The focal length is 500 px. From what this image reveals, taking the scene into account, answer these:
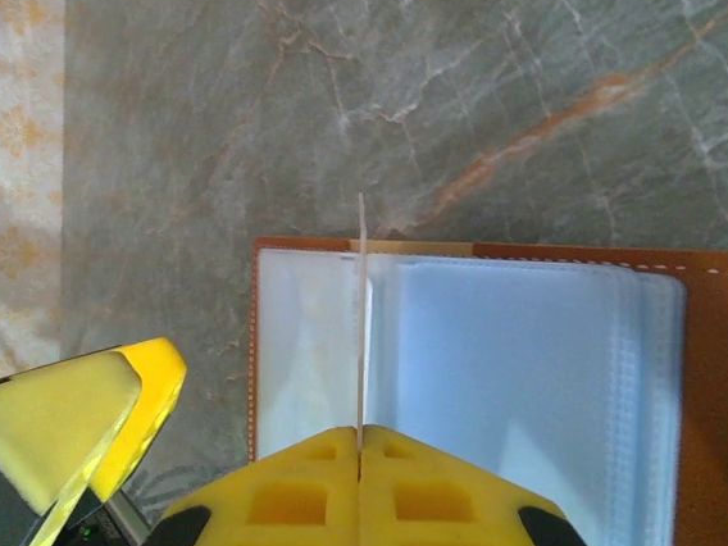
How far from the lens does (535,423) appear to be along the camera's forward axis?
0.10 metres

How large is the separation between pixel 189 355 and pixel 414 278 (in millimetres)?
176

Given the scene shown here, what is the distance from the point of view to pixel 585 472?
90mm

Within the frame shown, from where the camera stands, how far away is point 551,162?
10.6 cm

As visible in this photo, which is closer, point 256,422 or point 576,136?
point 576,136

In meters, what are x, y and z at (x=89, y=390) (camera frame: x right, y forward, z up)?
(-0.074, 0.135, -0.032)

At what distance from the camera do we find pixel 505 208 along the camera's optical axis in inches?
4.51

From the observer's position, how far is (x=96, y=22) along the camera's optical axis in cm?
41.4

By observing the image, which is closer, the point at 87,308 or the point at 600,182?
the point at 600,182

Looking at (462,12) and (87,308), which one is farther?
(87,308)

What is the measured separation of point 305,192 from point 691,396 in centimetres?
12.9

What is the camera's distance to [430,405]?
0.12m

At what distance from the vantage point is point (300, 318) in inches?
6.31

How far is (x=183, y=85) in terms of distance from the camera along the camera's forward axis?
264 millimetres

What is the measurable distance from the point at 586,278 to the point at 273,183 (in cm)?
13.3

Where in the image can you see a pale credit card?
(360, 306)

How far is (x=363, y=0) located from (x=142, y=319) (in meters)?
0.24

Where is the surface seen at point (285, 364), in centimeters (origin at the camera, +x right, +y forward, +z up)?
(-2.6, 16.9, -3.1)
